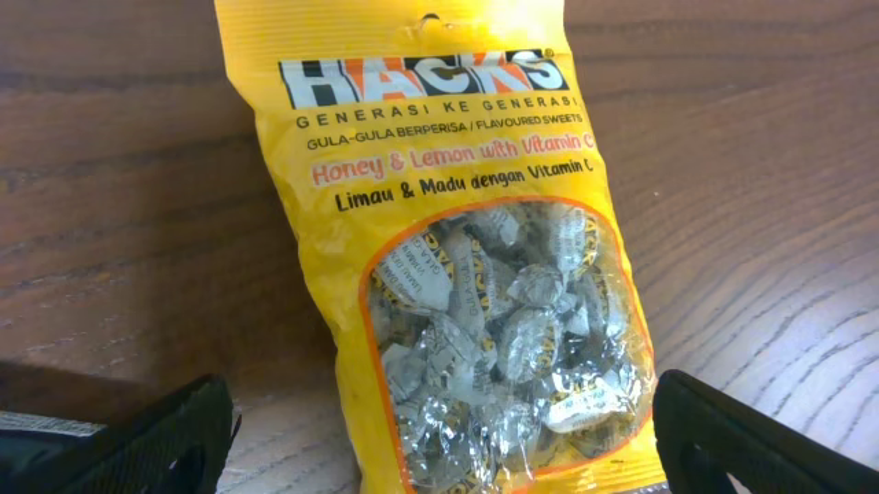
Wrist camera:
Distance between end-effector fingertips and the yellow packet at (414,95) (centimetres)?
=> 8.4 centimeters.
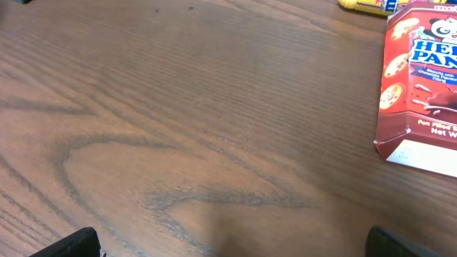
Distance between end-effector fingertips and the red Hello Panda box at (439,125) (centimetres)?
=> 16.0 centimeters.
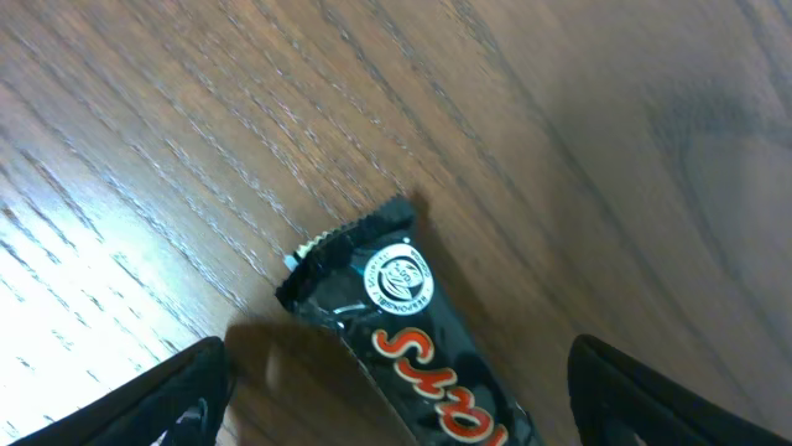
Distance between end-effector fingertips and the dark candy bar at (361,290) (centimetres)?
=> 2.2 centimeters.
